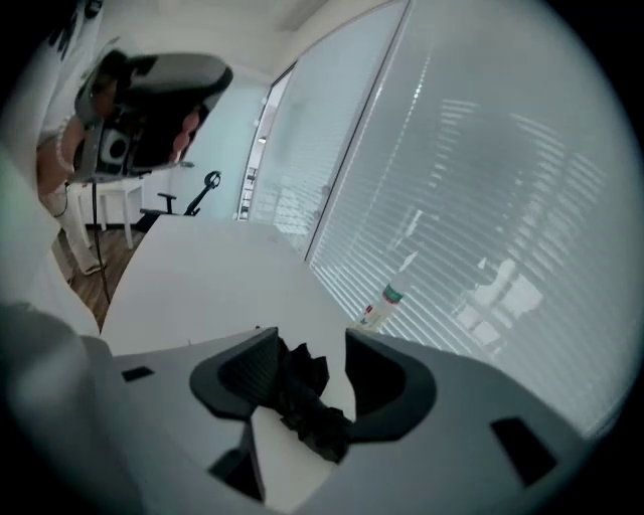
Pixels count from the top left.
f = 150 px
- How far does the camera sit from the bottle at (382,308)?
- 312 mm
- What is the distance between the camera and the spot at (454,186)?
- 264 mm
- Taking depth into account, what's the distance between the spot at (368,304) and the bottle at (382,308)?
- 119 mm
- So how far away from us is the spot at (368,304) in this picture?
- 427 mm
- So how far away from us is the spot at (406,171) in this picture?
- 352 mm
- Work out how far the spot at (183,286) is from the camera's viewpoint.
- 323 mm
